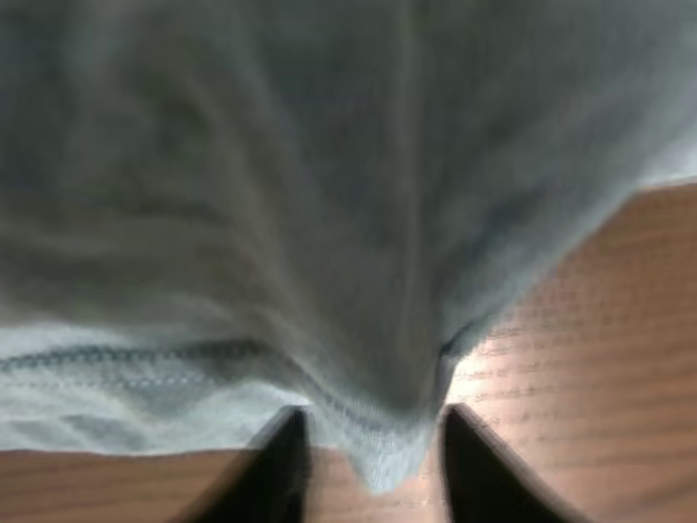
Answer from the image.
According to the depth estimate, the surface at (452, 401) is 0.111 m from the camera.
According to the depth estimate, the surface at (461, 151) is 0.081 m from the camera.
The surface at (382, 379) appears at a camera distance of 0.097 m.
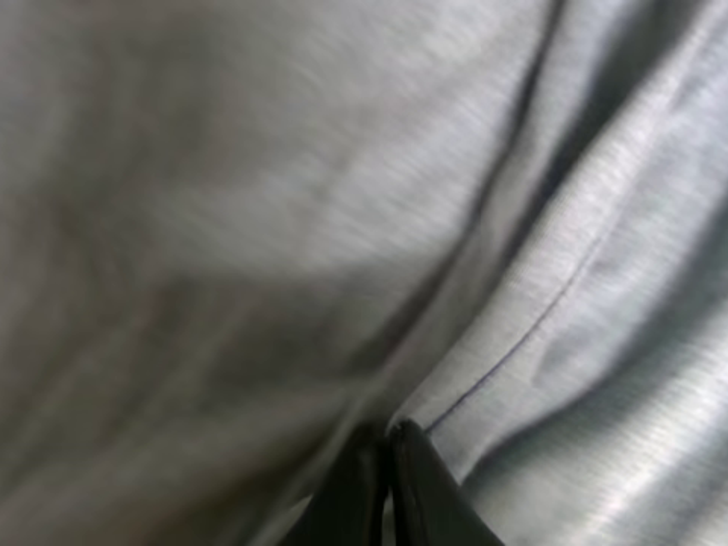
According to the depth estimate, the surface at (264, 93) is 0.113 m from the camera.
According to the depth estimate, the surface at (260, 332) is 0.109 m from the camera.
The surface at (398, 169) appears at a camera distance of 0.109 m.
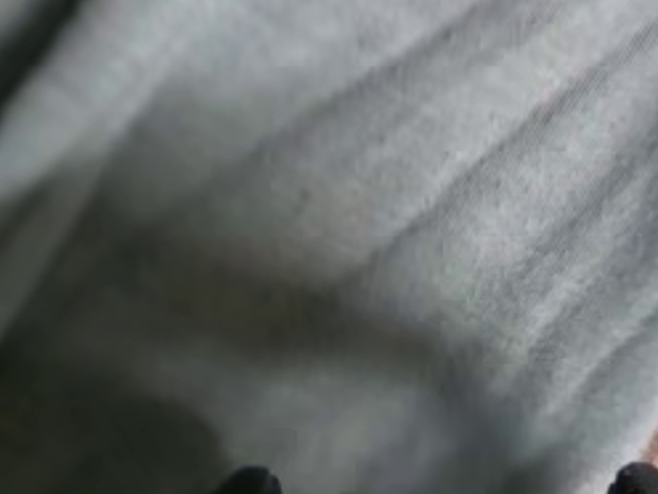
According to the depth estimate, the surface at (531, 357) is 0.116 m from the camera.
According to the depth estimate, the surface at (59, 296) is 0.105 m from the camera.
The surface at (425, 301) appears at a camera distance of 0.113 m.
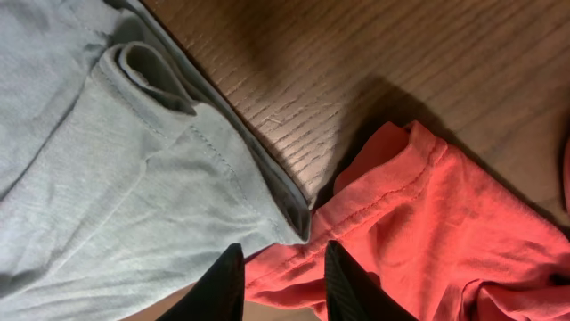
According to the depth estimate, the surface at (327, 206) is 0.141 m from the camera.
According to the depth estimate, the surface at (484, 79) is 0.124 m from the camera.
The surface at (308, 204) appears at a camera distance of 0.161 m.
